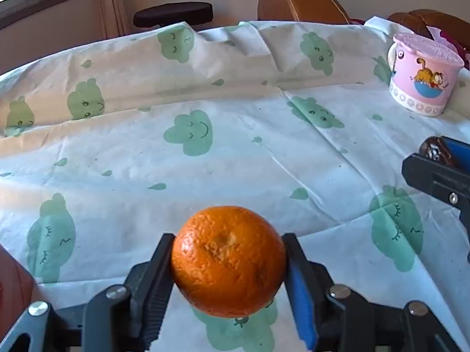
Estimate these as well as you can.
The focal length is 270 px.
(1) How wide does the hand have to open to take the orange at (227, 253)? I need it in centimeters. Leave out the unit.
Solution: 4.2
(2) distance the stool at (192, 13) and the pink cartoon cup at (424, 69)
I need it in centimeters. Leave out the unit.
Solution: 178.2
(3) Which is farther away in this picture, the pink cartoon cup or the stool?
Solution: stool
